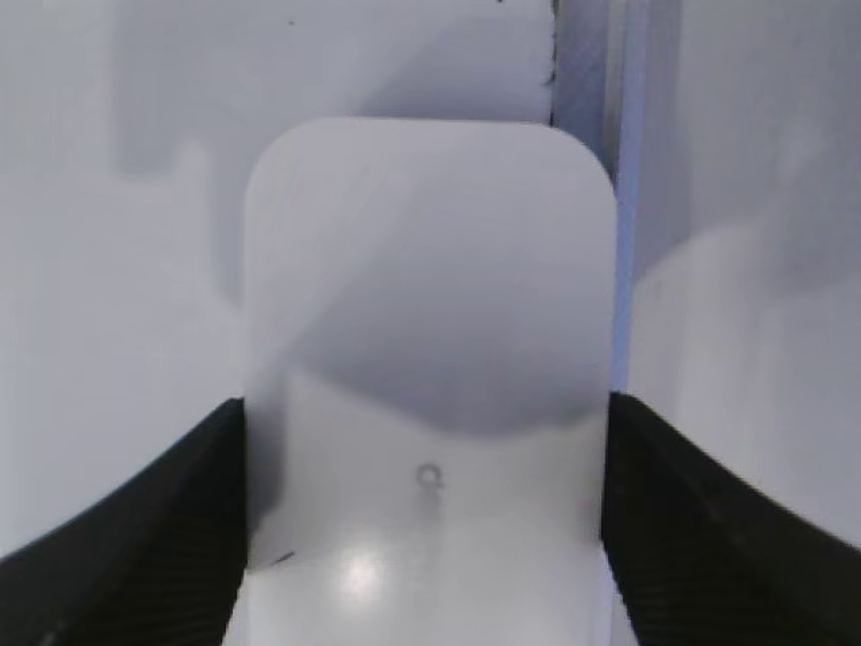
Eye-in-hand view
need to line up on the eraser at (431,338), how much each way
A. right: 0.1 cm, down: 2.3 cm
B. right: 0.1 cm, up: 2.3 cm
B
